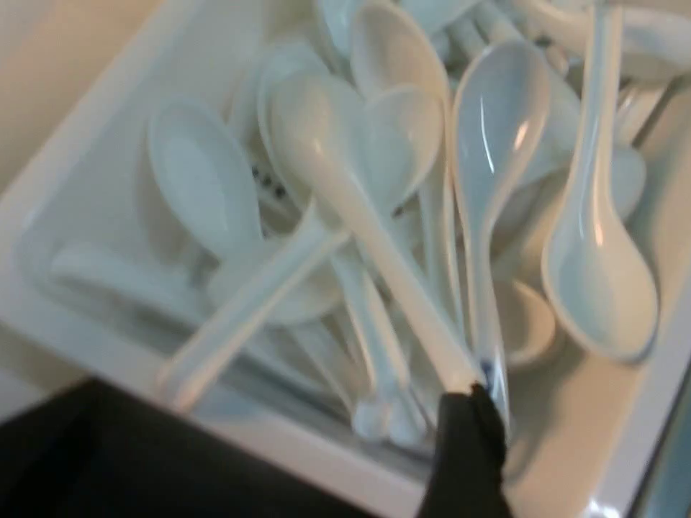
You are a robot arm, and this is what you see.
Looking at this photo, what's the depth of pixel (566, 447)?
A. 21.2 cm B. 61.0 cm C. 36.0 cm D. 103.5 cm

A

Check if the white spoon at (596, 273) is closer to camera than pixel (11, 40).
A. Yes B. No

B

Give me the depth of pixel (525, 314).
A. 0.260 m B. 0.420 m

A

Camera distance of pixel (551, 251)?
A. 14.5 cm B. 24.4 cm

B

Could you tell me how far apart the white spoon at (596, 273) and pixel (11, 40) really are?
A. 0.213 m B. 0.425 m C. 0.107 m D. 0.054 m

A

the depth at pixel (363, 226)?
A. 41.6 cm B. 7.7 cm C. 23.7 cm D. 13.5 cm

C

